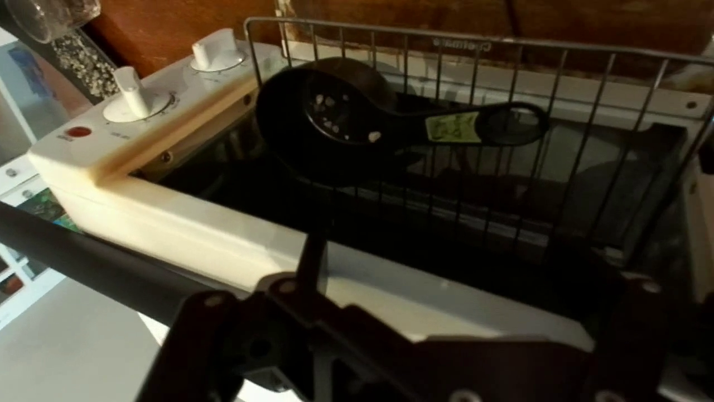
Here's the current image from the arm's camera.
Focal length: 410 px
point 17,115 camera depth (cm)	155.0
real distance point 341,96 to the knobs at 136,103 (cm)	11.7
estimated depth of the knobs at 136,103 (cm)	23.3
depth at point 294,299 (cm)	10.8
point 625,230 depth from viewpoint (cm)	27.9
